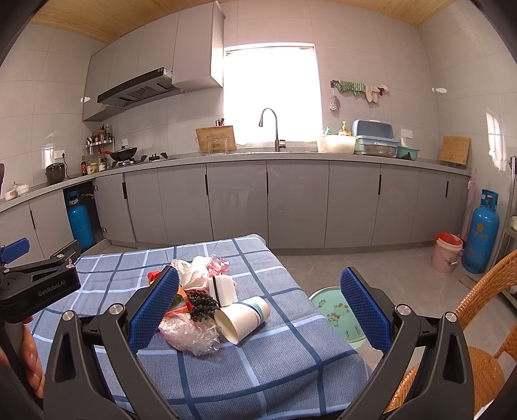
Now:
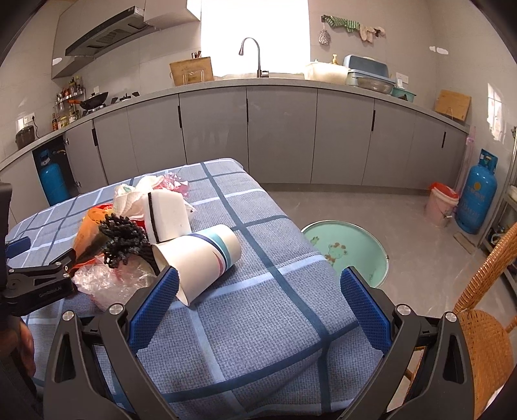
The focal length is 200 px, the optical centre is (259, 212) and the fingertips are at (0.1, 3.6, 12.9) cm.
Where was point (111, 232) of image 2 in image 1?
[196, 302]
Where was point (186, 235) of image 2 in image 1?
[236, 302]
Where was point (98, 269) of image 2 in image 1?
[177, 320]
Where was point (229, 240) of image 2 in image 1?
[263, 307]
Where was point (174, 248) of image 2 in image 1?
[231, 311]
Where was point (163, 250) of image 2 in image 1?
[226, 313]
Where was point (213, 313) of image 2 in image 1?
[252, 348]
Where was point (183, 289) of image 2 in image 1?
[236, 335]
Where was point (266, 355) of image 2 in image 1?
[284, 371]
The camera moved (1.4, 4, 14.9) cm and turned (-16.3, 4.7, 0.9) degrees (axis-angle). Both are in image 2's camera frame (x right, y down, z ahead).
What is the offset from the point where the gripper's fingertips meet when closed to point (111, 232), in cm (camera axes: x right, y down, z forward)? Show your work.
In image 1: (196, 302)
Lens distortion: too large to triangulate
Estimated depth ≈ 14.1 cm
Right of the camera ≈ -13.1 cm
Down from the camera ≈ 1.8 cm
From the fingertips = (right, down, depth) − fingertips = (-13.1, 1.8, 14.1) − (0.1, 3.6, 12.9) = (-13.2, -1.8, 1.2) cm
Would closing now pinch that exact spot? no
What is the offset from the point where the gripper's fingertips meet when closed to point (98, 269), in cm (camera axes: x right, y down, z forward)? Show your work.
In image 1: (177, 320)
Lens distortion: too large to triangulate
Estimated depth ≈ 14.9 cm
Right of the camera ≈ -16.6 cm
Down from the camera ≈ 5.9 cm
From the fingertips = (right, down, depth) − fingertips = (-16.6, 5.9, 14.9) − (0.1, 3.6, 12.9) = (-16.7, 2.3, 2.0) cm
Would closing now pinch that exact spot? no
